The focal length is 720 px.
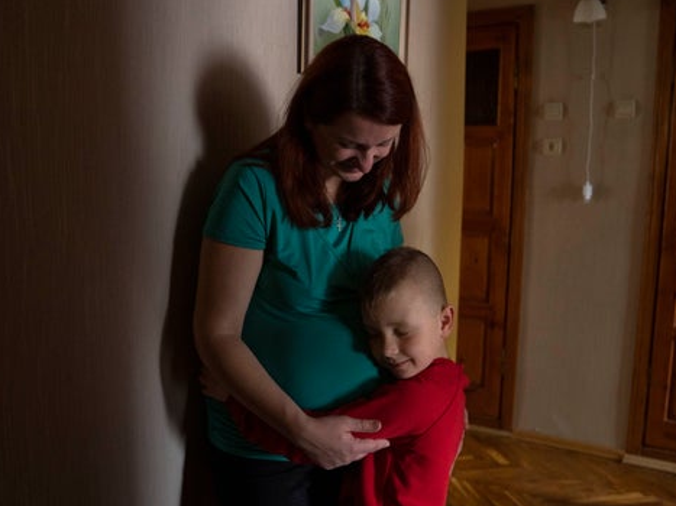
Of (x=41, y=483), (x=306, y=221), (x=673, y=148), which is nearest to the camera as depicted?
(x=41, y=483)

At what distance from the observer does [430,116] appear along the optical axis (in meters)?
2.07

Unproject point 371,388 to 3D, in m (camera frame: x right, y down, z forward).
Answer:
(0.05, 0.22, 1.15)

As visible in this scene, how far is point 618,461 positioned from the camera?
3217 millimetres

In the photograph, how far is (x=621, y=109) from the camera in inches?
122

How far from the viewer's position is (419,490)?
1124mm

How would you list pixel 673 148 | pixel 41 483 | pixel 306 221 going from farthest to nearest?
1. pixel 673 148
2. pixel 306 221
3. pixel 41 483

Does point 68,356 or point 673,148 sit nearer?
point 68,356

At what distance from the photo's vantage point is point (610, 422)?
3.26 m

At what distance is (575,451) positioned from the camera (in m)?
3.32

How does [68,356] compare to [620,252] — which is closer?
[68,356]

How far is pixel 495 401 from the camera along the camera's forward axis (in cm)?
351

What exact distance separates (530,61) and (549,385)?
147 centimetres

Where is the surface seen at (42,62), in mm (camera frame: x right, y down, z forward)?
(-364, -234, 875)

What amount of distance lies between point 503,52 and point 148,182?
259 centimetres

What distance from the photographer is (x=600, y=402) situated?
129 inches

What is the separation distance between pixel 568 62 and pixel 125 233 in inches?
104

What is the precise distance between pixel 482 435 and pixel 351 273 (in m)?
2.56

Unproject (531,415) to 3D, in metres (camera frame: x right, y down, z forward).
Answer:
(0.91, 0.77, 3.42)

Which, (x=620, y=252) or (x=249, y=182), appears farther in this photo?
(x=620, y=252)

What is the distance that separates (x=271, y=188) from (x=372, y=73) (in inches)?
8.7

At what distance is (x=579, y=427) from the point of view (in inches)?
131

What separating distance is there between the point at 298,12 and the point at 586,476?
7.97ft
